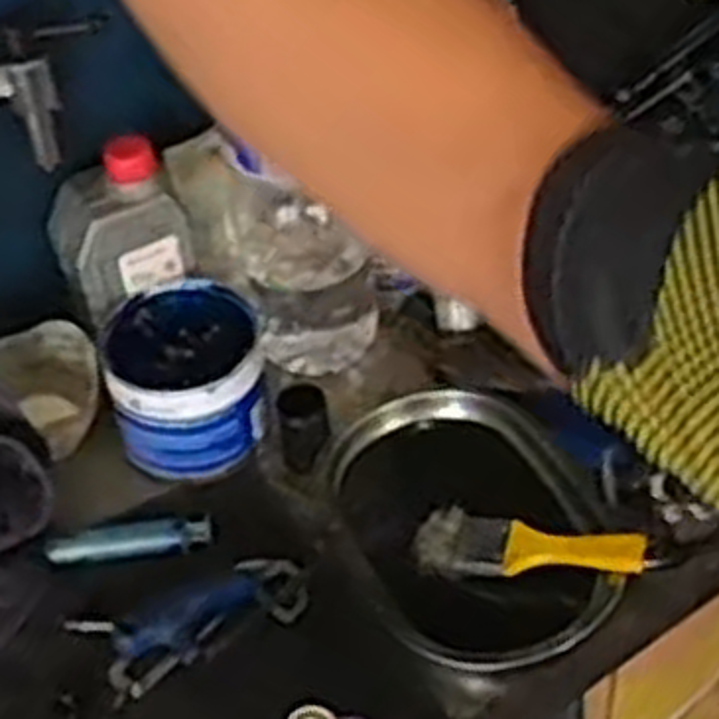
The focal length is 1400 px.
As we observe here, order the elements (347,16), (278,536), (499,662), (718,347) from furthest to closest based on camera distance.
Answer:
(278,536)
(499,662)
(347,16)
(718,347)

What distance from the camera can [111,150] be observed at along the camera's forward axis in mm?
887

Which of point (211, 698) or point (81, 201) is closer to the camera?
point (211, 698)

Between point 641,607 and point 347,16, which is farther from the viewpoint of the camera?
point 641,607

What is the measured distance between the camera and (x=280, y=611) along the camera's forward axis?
84.3cm

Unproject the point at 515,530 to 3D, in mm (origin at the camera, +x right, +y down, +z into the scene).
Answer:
(93, 102, 833)

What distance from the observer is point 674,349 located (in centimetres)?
35.4

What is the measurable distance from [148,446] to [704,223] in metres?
0.60

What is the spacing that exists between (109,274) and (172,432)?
109mm

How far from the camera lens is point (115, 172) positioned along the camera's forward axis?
0.89 m

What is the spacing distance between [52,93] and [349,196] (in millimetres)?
466

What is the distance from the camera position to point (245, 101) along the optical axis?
0.42 m

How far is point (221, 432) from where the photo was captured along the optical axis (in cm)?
90.7

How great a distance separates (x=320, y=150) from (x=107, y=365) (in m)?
0.51

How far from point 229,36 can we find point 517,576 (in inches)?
20.15

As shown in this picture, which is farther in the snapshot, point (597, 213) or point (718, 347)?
point (597, 213)

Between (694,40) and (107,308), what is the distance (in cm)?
49.6

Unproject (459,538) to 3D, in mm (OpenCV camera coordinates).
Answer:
(61, 108, 847)

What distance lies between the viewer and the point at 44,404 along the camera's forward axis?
956mm

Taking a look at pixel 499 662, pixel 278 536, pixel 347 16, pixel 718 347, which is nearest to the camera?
pixel 718 347

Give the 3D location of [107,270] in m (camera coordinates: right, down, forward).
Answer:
(-0.160, -0.057, 0.911)

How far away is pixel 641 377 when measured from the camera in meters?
0.37

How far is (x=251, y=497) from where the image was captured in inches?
35.71
